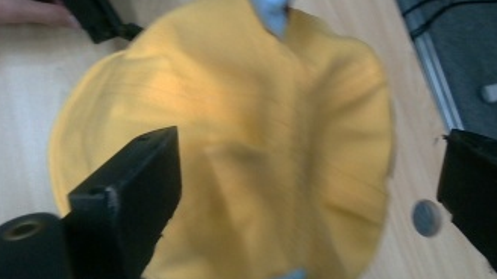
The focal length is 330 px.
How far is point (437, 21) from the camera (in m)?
1.36
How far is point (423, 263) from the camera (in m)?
0.43
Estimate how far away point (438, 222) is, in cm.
45.0
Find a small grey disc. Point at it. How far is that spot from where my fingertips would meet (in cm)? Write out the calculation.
Where the fingertips would meet: pixel (302, 150), depth ≈ 11.2 cm
Small grey disc: pixel (428, 219), depth ≈ 44.8 cm
Ahead = object depth − fingertip depth = 44.8 − 11.2 = 33.6 cm
Right of the fingertips ≈ 19.8 cm
Down from the fingertips ≈ 11.3 cm
Straight-line distance = √(ahead² + right² + down²) = √(33.6² + 19.8² + 11.3²) = 40.6 cm
